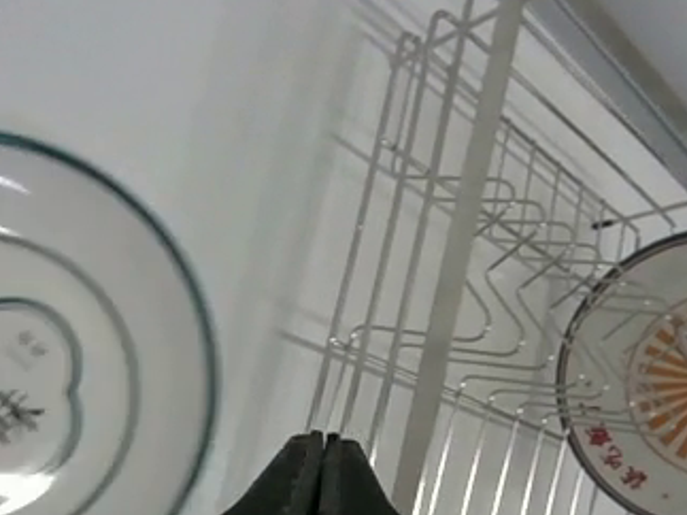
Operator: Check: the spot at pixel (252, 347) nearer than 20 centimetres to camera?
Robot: No.
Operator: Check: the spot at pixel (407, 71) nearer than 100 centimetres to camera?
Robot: Yes.
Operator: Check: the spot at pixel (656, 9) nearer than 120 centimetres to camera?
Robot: Yes.
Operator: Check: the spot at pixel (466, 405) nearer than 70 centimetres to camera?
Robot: Yes.
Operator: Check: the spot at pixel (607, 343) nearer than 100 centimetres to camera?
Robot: Yes.
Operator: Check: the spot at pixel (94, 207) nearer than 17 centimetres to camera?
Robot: No.
